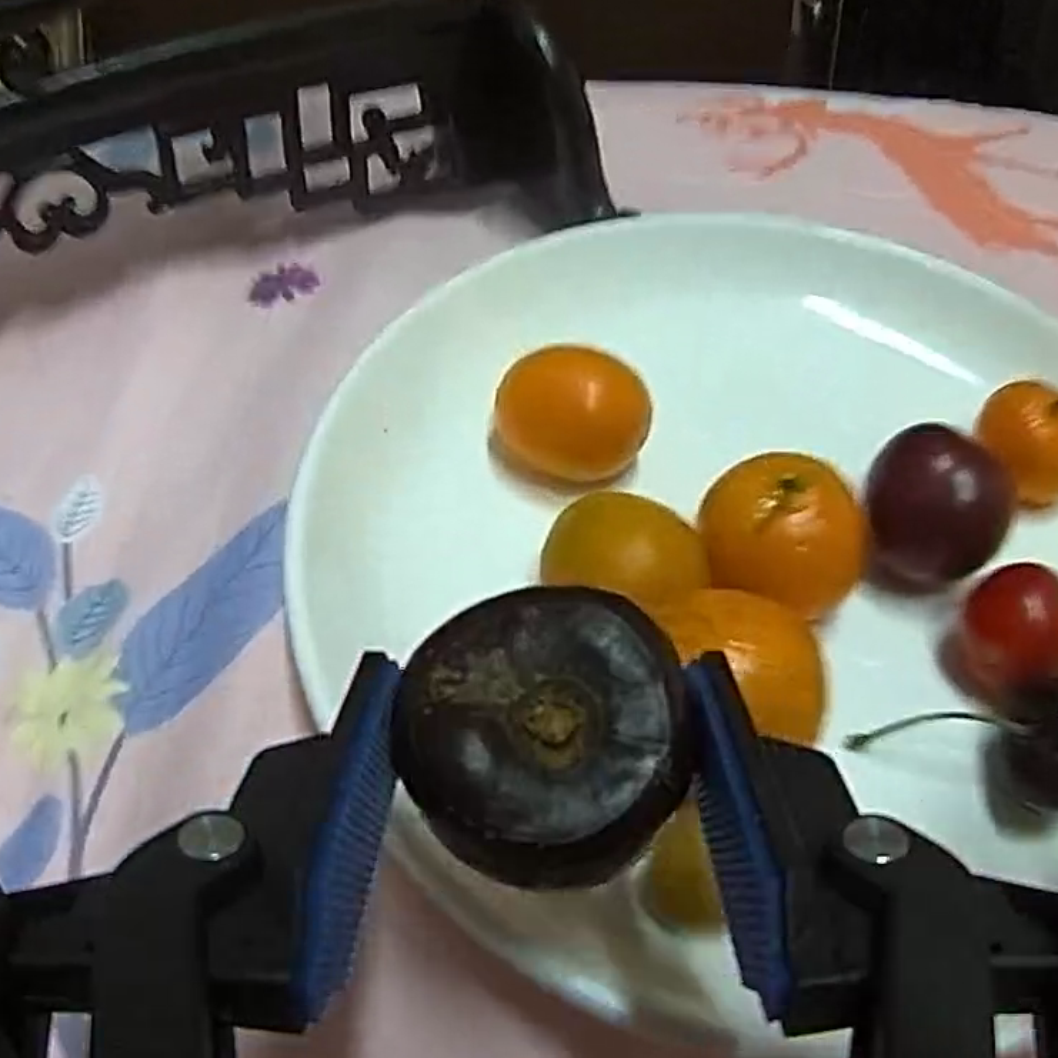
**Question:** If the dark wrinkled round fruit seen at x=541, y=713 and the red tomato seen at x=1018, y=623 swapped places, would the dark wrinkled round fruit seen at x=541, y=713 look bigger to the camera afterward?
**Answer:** no

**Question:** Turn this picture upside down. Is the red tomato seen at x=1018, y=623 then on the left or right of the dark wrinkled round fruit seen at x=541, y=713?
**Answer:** left

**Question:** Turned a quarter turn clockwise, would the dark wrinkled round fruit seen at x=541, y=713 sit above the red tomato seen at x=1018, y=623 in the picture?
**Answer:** yes

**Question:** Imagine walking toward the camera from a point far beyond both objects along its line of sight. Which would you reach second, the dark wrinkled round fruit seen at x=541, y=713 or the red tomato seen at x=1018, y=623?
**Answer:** the dark wrinkled round fruit

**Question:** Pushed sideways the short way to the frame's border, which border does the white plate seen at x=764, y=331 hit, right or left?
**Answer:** right

